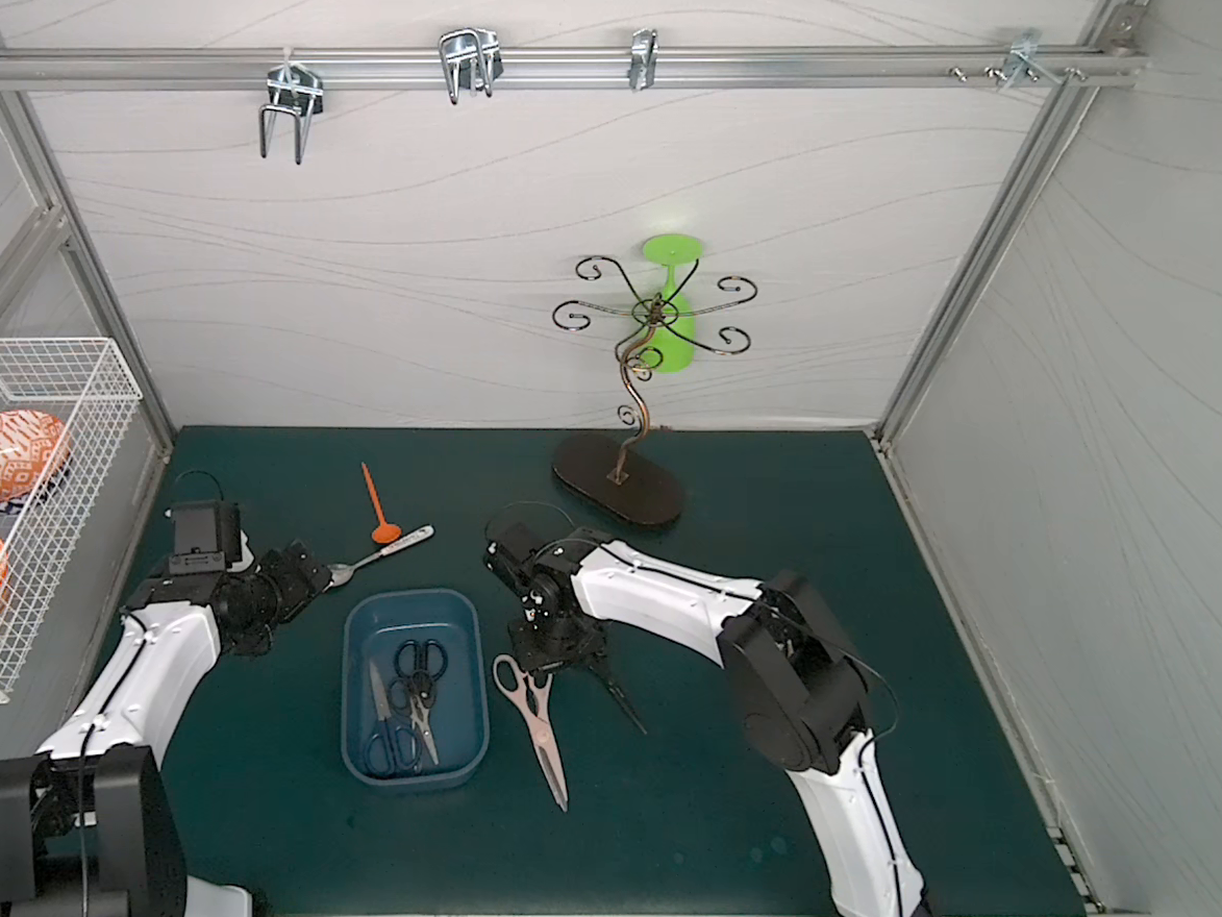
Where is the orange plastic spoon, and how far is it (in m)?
(388, 531), 1.100 m
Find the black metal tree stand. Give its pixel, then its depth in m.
(619, 478), 1.150 m
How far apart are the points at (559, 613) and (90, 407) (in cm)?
49.1
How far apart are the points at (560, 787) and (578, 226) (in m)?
0.700
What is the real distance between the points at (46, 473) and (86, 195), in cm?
48.5
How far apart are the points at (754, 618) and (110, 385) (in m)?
0.650
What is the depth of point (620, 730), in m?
0.920
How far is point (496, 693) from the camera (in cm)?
94.6
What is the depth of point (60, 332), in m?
0.978
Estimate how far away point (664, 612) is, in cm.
63.2
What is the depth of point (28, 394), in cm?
82.0
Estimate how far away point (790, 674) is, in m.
0.561
